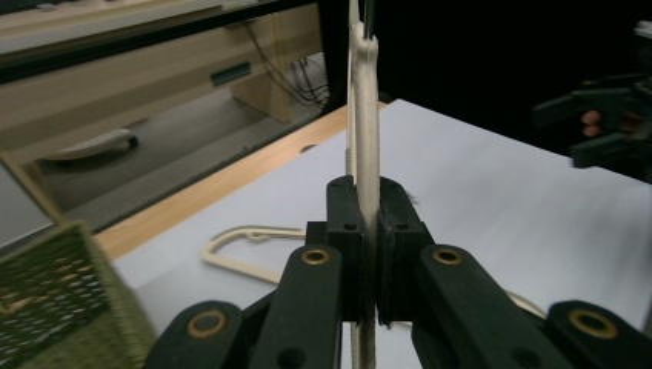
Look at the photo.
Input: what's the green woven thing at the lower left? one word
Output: basket
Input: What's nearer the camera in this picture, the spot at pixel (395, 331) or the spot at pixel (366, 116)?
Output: spot at pixel (366, 116)
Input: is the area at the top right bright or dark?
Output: very dark, nearly black
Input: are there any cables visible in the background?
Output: yes, near the top left
